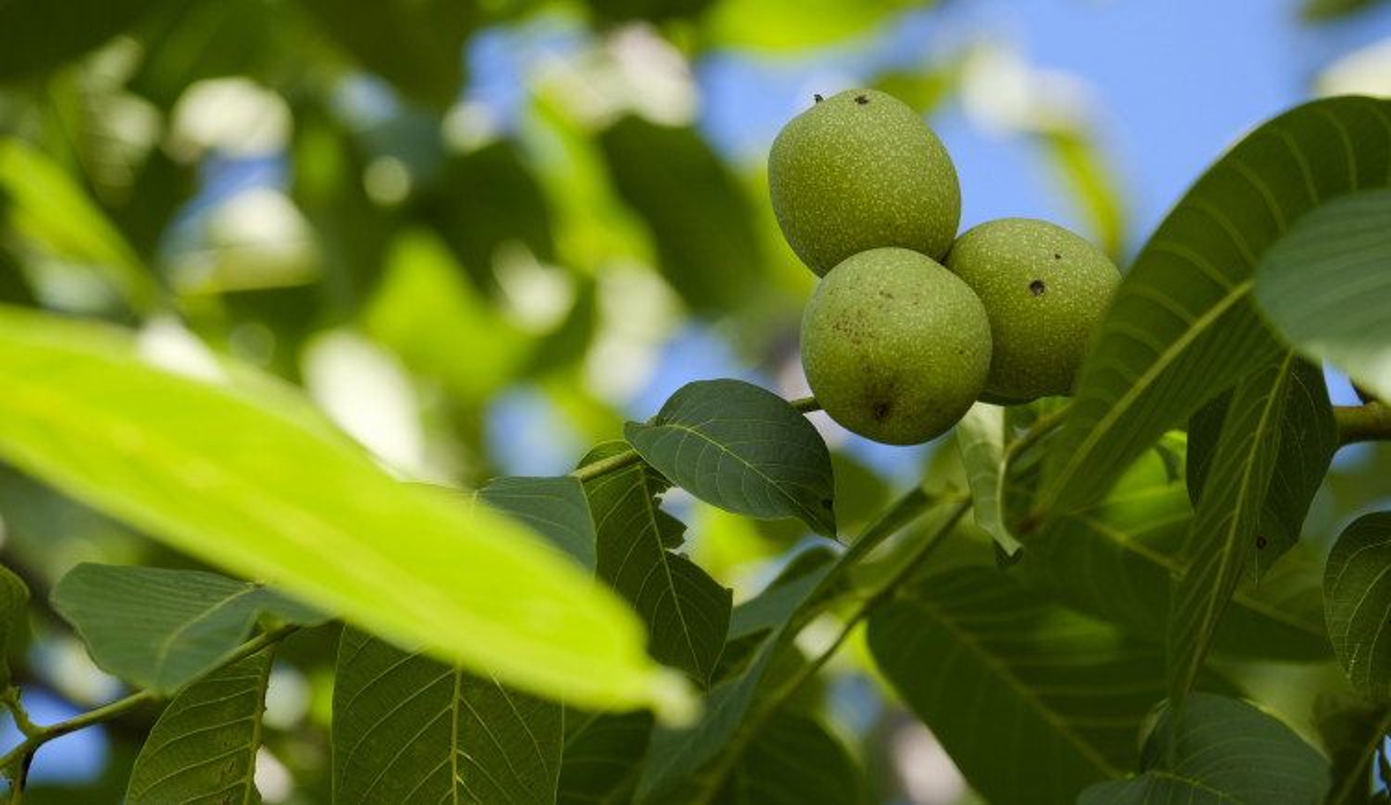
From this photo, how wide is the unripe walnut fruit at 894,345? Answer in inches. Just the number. 1.7
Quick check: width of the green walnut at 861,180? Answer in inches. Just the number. 1.7
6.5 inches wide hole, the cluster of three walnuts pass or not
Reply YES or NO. YES
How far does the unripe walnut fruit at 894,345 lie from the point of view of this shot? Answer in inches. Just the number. 19.0
